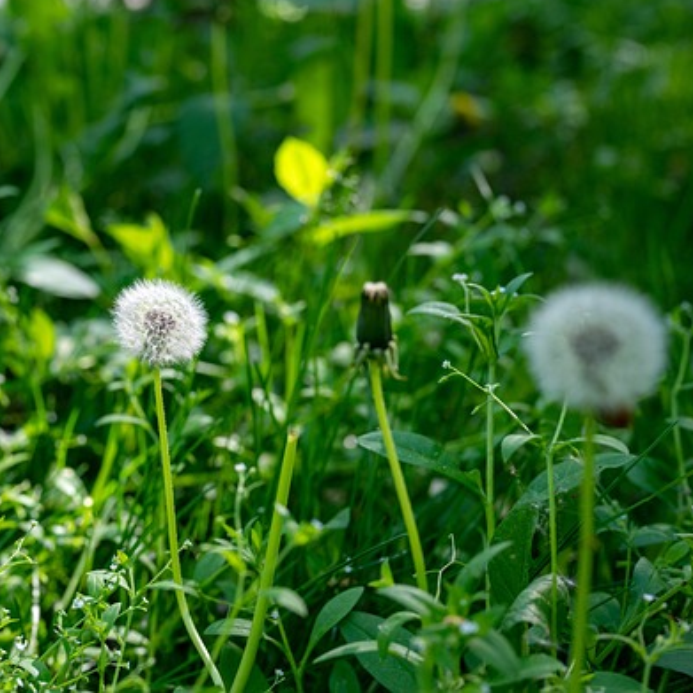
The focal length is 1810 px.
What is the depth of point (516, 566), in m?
0.72
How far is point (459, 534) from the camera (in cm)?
84.0
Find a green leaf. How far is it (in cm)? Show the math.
Position in the image: (420, 454)
Endpoints: (358, 436), (477, 481)
Size in the image = √((477 − 358)² + (481 − 436)²) = 127 px
True size ≈ 5.2 cm
Depth = focal length × true size ÷ size in the image = 1810 × 5.2 ÷ 127 = 74.1 cm
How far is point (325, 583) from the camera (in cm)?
78.5
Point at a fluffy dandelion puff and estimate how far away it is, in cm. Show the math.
Position in the image: (596, 346)
Endpoints: (527, 339), (665, 355)
Size in the image = √((665 − 527)² + (355 − 339)²) = 139 px
True size ≈ 4.7 cm
Depth = focal length × true size ÷ size in the image = 1810 × 4.7 ÷ 139 = 61.2 cm
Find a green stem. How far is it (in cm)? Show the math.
Position in the image: (171, 529)
Endpoints: (153, 373), (220, 688)
Size in the image = √((220 − 153)² + (688 − 373)²) = 322 px
True size ≈ 12.5 cm
Depth = focal length × true size ÷ size in the image = 1810 × 12.5 ÷ 322 = 70.3 cm
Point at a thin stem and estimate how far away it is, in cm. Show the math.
Position in the image: (553, 529)
Endpoints: (555, 654), (564, 404)
Size in the image = √((564 − 555)² + (654 − 404)²) = 250 px
True size ≈ 9.7 cm
Depth = focal length × true size ÷ size in the image = 1810 × 9.7 ÷ 250 = 70.2 cm
